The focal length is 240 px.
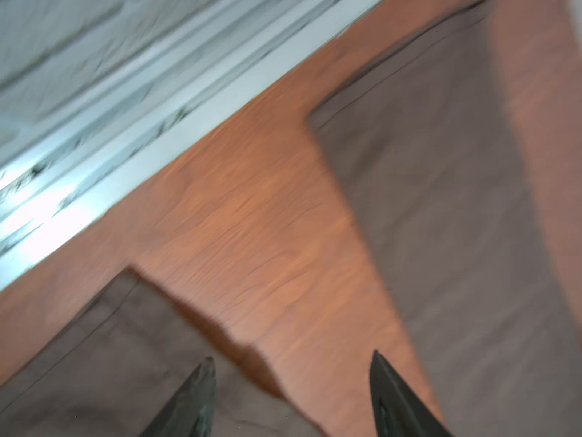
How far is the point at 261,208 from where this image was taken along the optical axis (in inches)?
8.42

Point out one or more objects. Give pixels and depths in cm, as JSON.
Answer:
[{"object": "leg", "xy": [442, 212], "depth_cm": 26.3}]

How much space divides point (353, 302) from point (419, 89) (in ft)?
0.69

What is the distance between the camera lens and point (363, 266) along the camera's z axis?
24.2 cm

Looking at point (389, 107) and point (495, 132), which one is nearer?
point (389, 107)

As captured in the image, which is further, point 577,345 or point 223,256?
point 577,345

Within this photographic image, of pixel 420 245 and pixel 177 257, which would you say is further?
pixel 420 245

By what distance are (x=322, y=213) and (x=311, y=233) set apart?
21 millimetres

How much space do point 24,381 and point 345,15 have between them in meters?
0.39

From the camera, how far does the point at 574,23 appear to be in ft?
0.97

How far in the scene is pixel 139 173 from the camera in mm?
204

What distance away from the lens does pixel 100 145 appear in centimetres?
21.2

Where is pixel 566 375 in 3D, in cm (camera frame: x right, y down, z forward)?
(39.5, 20.9, 33.7)

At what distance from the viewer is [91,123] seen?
0.706 ft

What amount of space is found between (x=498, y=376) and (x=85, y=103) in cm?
52.5

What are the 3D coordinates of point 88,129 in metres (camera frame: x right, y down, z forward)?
(-0.173, -0.071, 0.215)

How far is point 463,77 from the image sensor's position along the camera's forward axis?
0.849 ft

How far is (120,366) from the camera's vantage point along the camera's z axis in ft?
0.63
